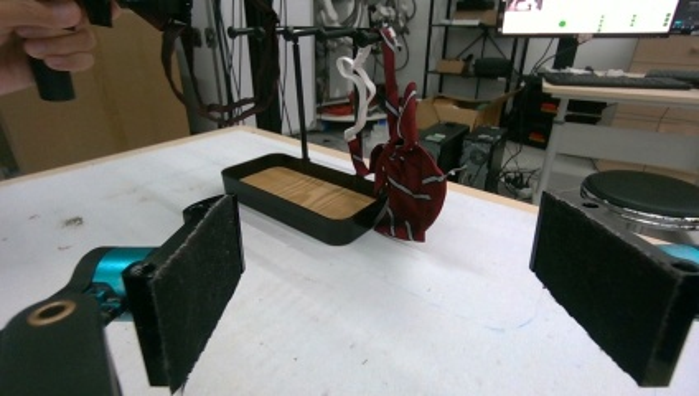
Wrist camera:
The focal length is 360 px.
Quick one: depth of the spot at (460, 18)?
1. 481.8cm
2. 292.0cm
2.
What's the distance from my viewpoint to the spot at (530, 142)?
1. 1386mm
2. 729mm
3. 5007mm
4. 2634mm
4.
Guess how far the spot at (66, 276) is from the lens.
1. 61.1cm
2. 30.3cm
2.
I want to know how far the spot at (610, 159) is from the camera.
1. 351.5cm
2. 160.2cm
2.
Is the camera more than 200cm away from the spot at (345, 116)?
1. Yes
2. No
1.
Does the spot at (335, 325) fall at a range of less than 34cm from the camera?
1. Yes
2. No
1.
